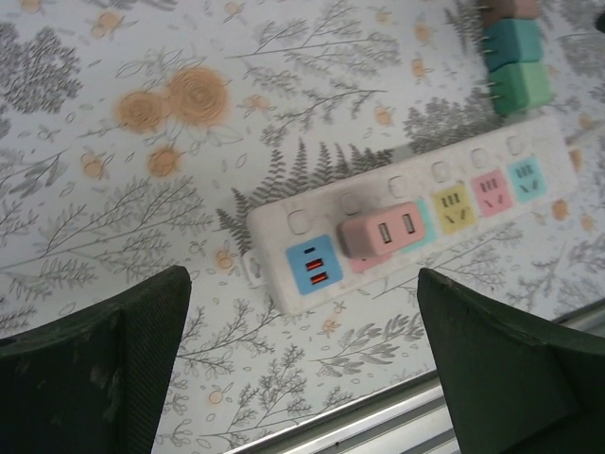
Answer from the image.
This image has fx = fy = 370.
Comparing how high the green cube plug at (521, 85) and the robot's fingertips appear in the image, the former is higher.
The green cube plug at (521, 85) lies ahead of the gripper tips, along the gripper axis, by 23.5 cm.
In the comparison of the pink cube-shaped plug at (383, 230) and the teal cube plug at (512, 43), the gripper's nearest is the pink cube-shaped plug.
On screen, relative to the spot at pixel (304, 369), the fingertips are higher.
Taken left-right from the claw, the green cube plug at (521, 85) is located 19.8 cm to the right.
